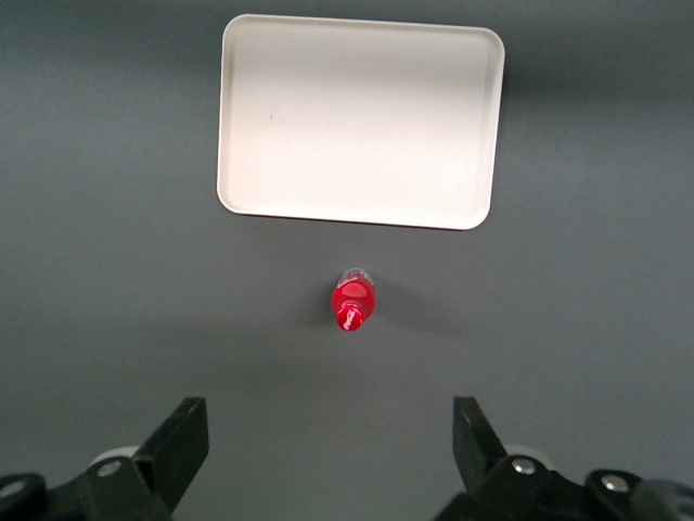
**Tell me which way, left or right, the TCP should go for the bottle.
(a) left (b) right**
b

**What is the depth gap between the gripper fingertips and the bottle, along the approach direction only?
(a) 94.2 centimetres (b) 45.1 centimetres (c) 65.2 centimetres (d) 31.2 centimetres**
d

